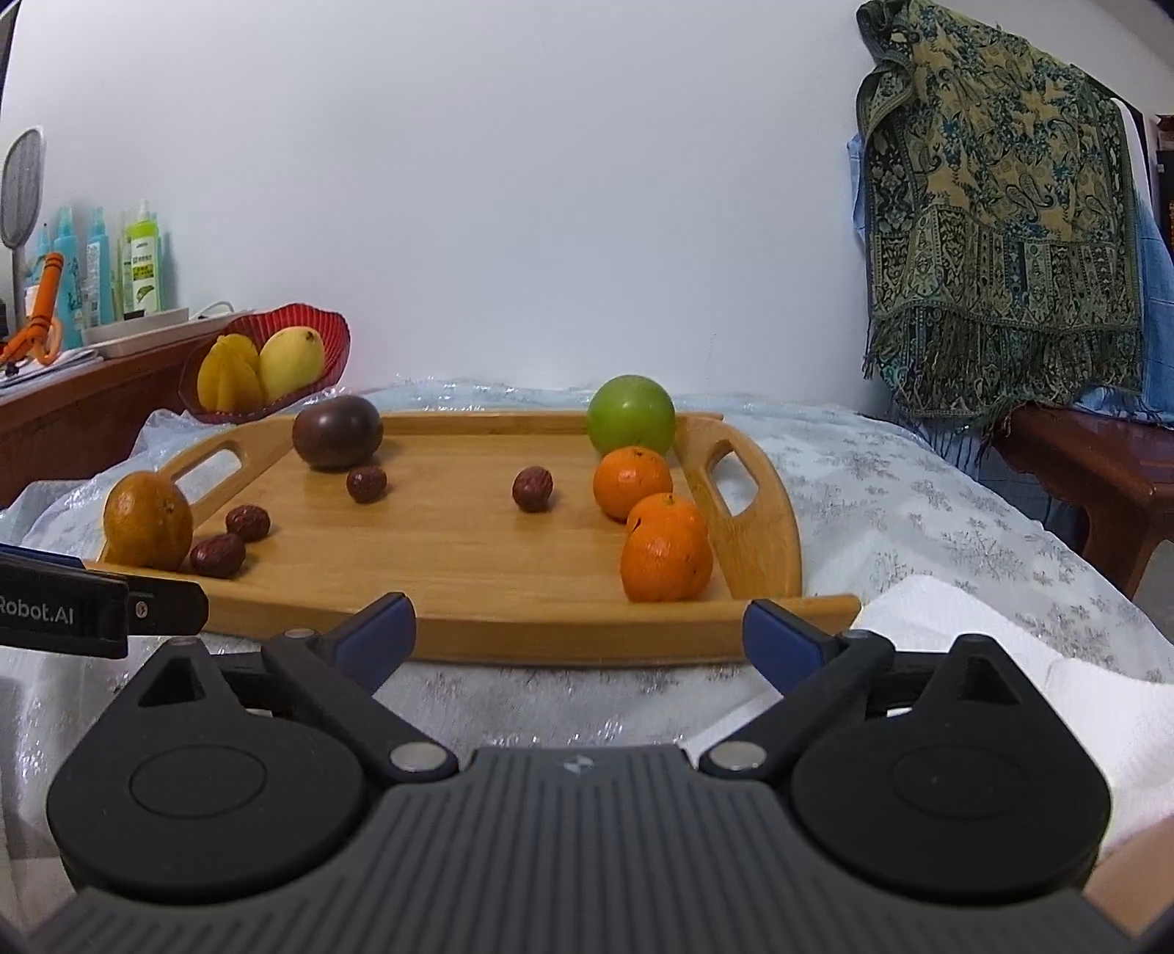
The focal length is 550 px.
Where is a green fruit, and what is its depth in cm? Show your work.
Position in the image: (629, 412)
Opposite edges: (587, 414), (674, 414)
Size in the image = 674 − 587 = 87 px
Real size ≈ 5.5 cm
Depth = focal length × real size / size in the image = 550 × 5.5 / 87 = 34.8 cm
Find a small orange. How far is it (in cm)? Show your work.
Position in the image: (629, 475)
Opposite edges: (596, 499), (663, 458)
Size in the image = √((663 − 596)² + (499 − 458)²) = 79 px
Real size ≈ 4.1 cm
Depth = focal length × real size / size in the image = 550 × 4.1 / 79 = 28.5 cm
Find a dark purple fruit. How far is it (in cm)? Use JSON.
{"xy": [340, 432], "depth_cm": 33.6}
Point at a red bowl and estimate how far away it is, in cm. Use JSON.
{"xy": [263, 326], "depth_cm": 62.3}
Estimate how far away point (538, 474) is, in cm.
29.9
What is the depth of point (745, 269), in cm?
70.0
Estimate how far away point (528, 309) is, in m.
0.734
